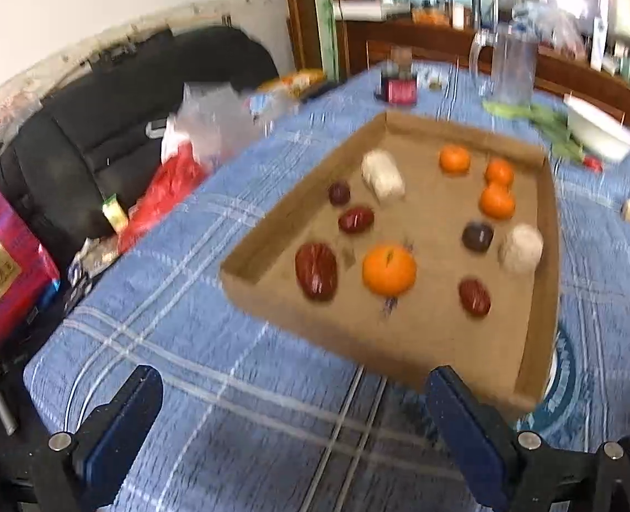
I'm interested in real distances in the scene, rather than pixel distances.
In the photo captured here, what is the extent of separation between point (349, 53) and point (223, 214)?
49.37 inches

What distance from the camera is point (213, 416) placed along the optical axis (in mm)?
168

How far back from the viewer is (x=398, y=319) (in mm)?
213

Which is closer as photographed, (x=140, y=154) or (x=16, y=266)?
(x=16, y=266)

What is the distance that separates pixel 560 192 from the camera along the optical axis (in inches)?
12.17

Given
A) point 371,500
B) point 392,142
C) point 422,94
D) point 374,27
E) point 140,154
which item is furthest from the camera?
point 374,27

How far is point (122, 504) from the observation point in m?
0.125

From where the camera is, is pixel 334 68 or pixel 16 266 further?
pixel 334 68

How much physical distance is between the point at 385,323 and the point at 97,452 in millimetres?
182

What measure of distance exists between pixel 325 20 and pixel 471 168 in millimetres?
1396

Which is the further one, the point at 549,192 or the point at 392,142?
the point at 392,142

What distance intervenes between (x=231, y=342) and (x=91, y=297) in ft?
0.426

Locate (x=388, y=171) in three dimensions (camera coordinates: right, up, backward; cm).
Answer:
(6.7, 7.6, -29.4)

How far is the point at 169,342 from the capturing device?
0.670 ft

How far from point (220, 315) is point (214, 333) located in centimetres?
1.6

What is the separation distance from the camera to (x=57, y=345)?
7.82 inches

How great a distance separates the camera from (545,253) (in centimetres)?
22.3

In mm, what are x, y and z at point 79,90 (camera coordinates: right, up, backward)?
(-707, 521, -758)

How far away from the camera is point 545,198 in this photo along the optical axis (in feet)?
0.897

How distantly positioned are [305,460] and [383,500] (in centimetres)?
4.6

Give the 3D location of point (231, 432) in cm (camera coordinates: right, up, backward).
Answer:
(-4.4, -9.6, -16.2)

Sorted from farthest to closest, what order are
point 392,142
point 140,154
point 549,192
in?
point 140,154
point 392,142
point 549,192

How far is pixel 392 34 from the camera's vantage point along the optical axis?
1030mm
